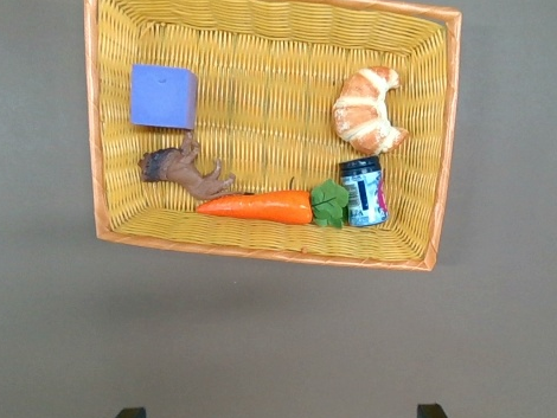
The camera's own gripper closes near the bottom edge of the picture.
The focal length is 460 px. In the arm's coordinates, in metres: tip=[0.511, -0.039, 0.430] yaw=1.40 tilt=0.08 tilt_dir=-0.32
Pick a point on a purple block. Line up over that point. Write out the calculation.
Purple block: at (162, 90)
Where the gripper would land: (306, 229)
Error right in the image ~ -0.148 m
Error up in the image ~ 0.158 m
Image right, in the arm's axes = (cos(yaw), sin(yaw)) = (cos(1.40), sin(1.40)) = (0.170, 0.985)
Image up, in the arm's axes = (-sin(yaw), cos(yaw)) = (-0.985, 0.170)
Move = error right * image right + error up * image up = -0.148 * (0.170, 0.985) + 0.158 * (-0.985, 0.170) = (-0.181, -0.119) m
New position = tip + move = (0.511, -0.039) + (-0.181, -0.119) = (0.330, -0.158) m
Length of the move = sqrt((-0.181)**2 + (-0.119)**2) = 0.217 m
Already lined up (within 0.02 m)? 0.217 >= 0.02, so no
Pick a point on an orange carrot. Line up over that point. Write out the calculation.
Orange carrot: at (289, 207)
Where the gripper would land: (306, 229)
Error right in the image ~ -0.018 m
Error up in the image ~ 0.027 m
Image right, in the arm's axes = (cos(yaw), sin(yaw)) = (cos(1.40), sin(1.40)) = (0.170, 0.985)
Image up, in the arm's axes = (-sin(yaw), cos(yaw)) = (-0.985, 0.170)
Move = error right * image right + error up * image up = -0.018 * (0.170, 0.985) + 0.027 * (-0.985, 0.170) = (-0.030, -0.013) m
New position = tip + move = (0.511, -0.039) + (-0.030, -0.013) = (0.481, -0.052) m
Length of the move = sqrt((-0.030)**2 + (-0.013)**2) = 0.033 m
Already lined up (within 0.02 m)? 0.033 >= 0.02, so no
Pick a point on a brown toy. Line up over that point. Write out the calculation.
Brown toy: at (171, 164)
Where the gripper would land: (306, 229)
Error right in the image ~ -0.155 m
Error up in the image ~ 0.081 m
Image right, in the arm's axes = (cos(yaw), sin(yaw)) = (cos(1.40), sin(1.40)) = (0.170, 0.985)
Image up, in the arm's axes = (-sin(yaw), cos(yaw)) = (-0.985, 0.170)
Move = error right * image right + error up * image up = -0.155 * (0.170, 0.985) + 0.081 * (-0.985, 0.170) = (-0.106, -0.139) m
New position = tip + move = (0.511, -0.039) + (-0.106, -0.139) = (0.405, -0.178) m
Length of the move = sqrt((-0.106)**2 + (-0.139)**2) = 0.175 m
Already lined up (within 0.02 m)? 0.175 >= 0.02, so no
